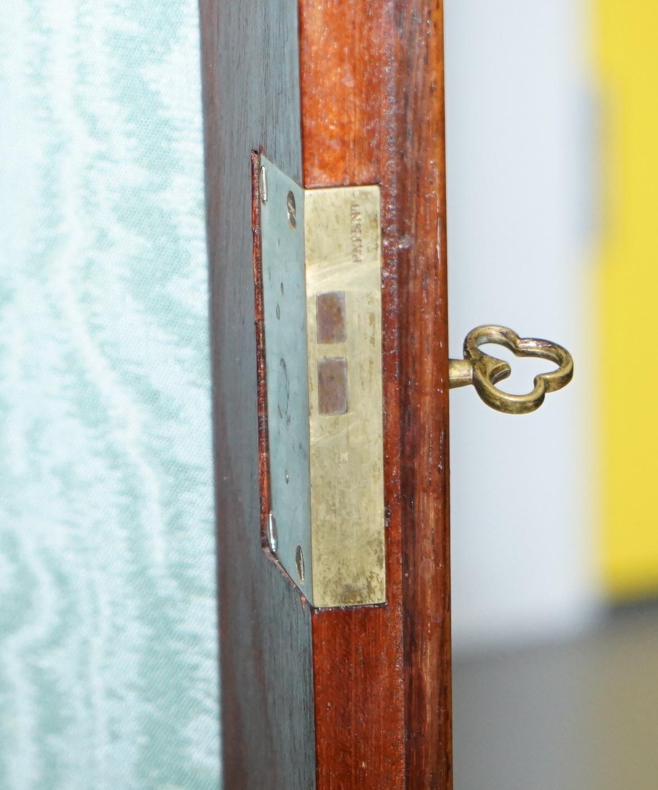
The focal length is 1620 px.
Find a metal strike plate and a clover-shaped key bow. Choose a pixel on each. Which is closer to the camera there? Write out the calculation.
Metal strike plate: pixel (323, 387), depth ≈ 27.3 cm
Clover-shaped key bow: pixel (501, 369), depth ≈ 30.7 cm
Comparison: 27.3 < 30.7
Answer: metal strike plate
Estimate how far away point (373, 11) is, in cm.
26.5
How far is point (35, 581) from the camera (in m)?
0.40
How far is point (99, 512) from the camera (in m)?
0.40
